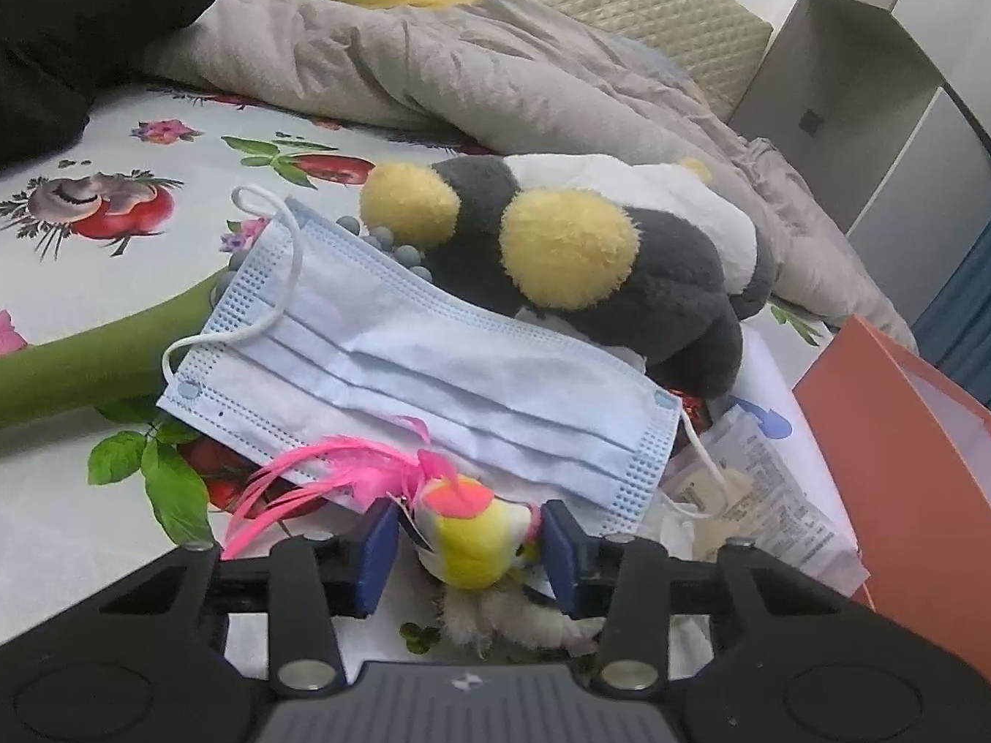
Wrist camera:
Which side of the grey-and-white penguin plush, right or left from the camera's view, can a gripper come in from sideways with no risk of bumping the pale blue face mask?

right

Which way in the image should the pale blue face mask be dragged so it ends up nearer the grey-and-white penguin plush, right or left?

right

